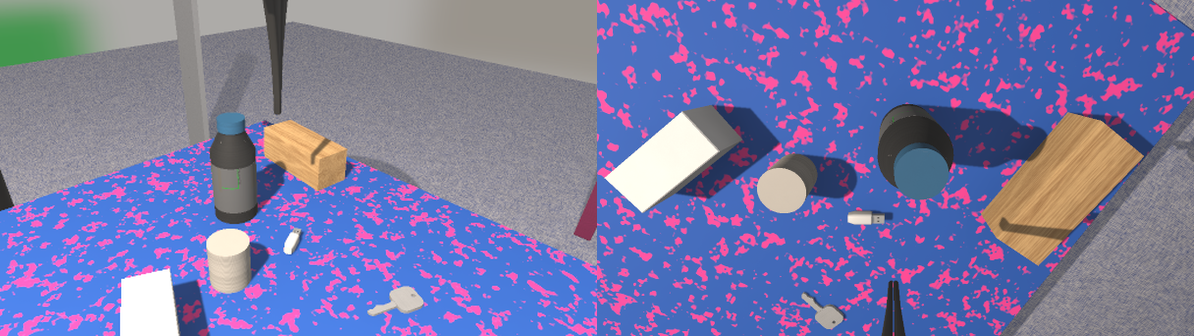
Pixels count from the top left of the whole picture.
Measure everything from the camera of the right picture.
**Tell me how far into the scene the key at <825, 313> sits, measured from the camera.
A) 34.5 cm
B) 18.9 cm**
A

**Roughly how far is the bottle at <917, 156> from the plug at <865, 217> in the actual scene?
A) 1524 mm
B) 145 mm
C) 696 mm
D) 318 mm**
B

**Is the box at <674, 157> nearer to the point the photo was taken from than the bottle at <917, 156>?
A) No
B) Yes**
A

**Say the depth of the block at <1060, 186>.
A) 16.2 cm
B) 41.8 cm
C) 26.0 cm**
C

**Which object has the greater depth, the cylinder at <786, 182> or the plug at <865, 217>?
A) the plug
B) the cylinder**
A

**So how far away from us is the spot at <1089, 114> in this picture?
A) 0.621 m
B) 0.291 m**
B

